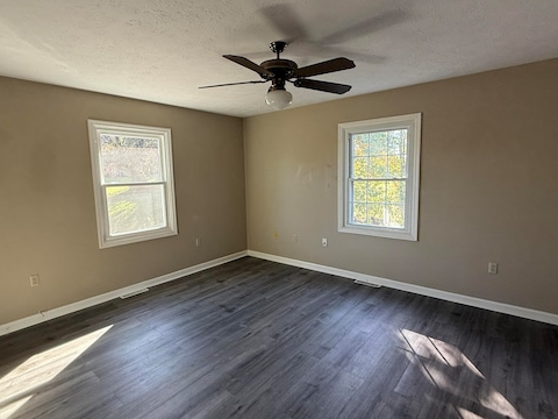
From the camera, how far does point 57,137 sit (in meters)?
3.23

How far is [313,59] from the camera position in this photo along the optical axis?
272 centimetres

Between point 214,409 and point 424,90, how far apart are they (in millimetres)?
3743

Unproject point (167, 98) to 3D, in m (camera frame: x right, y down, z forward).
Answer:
(-1.42, -1.42, 3.85)

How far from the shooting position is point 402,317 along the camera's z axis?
127 inches

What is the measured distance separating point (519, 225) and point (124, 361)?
12.9 ft

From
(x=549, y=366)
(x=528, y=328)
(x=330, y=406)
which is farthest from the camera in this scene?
(x=528, y=328)

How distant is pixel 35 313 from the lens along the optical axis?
10.3 feet

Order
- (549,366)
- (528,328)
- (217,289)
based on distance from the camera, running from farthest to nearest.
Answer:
(217,289)
(528,328)
(549,366)

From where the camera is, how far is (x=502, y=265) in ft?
10.7

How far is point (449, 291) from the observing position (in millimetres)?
3598

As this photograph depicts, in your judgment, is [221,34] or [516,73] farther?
[516,73]

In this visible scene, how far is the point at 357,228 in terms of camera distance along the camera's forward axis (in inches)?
169

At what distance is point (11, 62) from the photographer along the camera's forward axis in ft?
8.31

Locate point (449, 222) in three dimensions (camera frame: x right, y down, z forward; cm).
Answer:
(196, 15, 354)

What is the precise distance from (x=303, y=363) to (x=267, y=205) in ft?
10.3

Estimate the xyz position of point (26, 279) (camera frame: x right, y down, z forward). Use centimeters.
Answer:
(-262, 73, 309)

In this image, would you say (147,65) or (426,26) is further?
(147,65)

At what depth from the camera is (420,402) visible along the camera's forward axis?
204cm

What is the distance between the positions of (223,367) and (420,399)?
4.72 ft

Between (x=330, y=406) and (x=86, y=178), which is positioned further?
(x=86, y=178)

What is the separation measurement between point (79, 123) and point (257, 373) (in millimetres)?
3229

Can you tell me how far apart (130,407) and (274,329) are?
1366 millimetres
